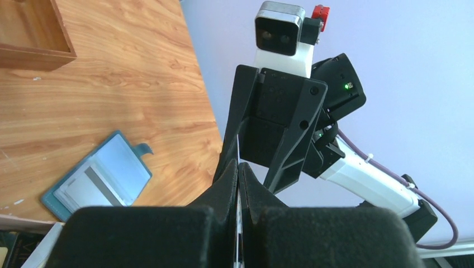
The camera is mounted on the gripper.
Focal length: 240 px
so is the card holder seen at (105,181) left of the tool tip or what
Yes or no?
yes
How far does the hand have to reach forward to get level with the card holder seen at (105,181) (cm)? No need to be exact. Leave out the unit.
8
